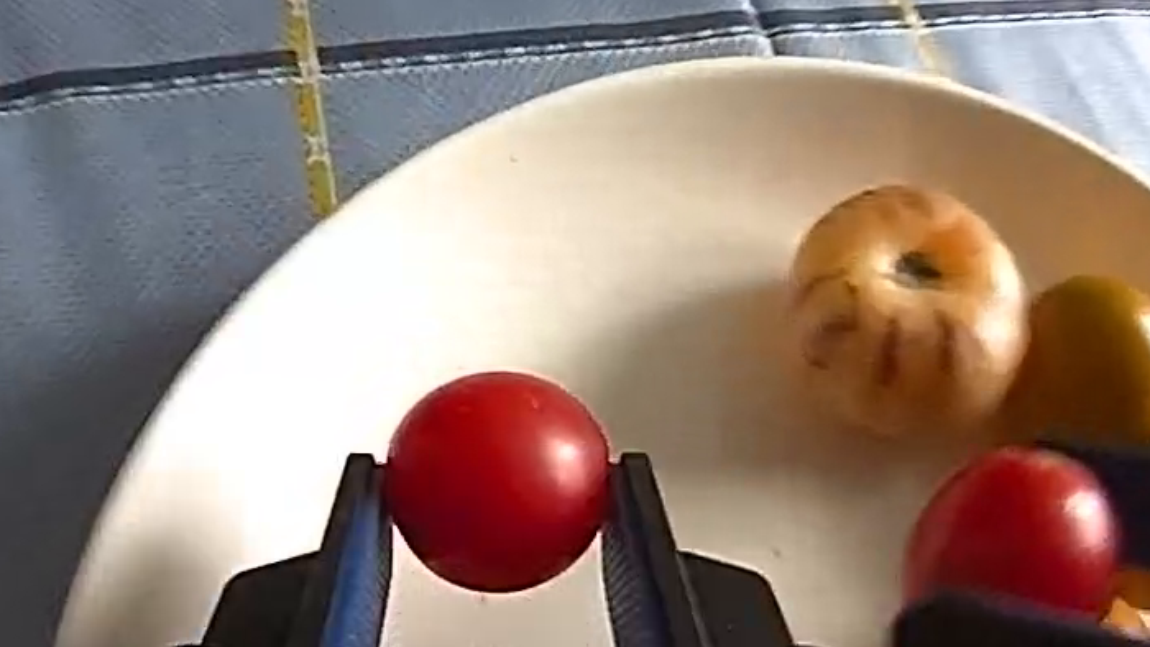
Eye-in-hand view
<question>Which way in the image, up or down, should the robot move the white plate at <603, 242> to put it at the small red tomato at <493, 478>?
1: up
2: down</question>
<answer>2</answer>
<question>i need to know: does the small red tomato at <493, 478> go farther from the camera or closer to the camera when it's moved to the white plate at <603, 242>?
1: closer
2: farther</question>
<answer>2</answer>
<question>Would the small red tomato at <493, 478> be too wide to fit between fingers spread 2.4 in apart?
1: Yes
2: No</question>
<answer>2</answer>
